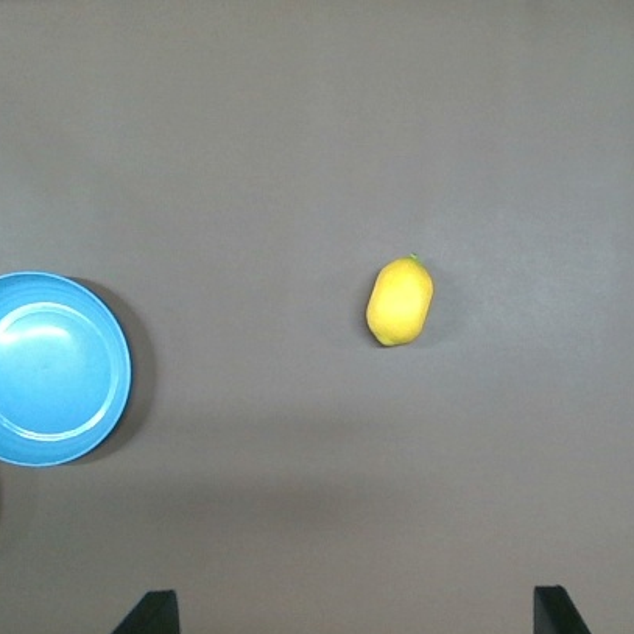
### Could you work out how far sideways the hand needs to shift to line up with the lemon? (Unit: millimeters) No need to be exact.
Right: 19 millimetres.

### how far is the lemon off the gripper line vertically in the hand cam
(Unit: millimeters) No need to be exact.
Up: 94 millimetres.

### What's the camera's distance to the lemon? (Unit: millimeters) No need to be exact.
558 millimetres.

